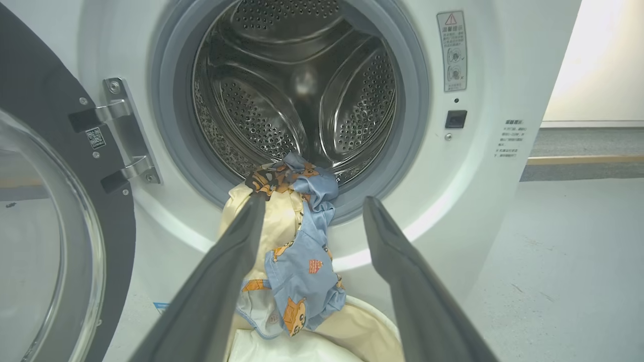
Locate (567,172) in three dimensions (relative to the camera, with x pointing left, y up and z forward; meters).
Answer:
(-1.080, 0.036, 1.049)

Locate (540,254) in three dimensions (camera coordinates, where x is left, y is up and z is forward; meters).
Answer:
(-0.652, -0.219, 0.723)

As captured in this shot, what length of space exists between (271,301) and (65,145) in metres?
0.31

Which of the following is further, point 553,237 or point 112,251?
point 553,237

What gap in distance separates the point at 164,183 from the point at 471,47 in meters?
0.42

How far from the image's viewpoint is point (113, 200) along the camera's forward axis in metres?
0.28

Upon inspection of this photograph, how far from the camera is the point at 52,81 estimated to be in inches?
8.19

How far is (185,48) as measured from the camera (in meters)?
0.26

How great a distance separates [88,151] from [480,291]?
813 mm

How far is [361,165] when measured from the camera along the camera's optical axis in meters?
0.39

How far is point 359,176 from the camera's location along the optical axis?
37.8cm

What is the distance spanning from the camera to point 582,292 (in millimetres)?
602

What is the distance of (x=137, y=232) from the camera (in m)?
0.37

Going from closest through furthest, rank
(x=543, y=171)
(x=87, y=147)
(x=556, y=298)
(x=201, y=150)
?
(x=87, y=147) < (x=201, y=150) < (x=556, y=298) < (x=543, y=171)

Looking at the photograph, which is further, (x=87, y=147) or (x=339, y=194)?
(x=339, y=194)

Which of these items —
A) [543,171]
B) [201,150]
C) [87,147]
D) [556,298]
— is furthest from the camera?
[543,171]

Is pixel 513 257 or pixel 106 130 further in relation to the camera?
pixel 513 257

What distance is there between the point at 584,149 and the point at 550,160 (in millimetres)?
215

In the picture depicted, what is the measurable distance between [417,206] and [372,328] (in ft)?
0.66

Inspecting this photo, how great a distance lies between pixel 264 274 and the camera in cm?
33.8

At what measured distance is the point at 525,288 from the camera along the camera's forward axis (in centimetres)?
62.8

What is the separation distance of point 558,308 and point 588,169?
842 mm

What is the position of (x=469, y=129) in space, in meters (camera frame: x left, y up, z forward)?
(-0.176, 0.061, 0.293)
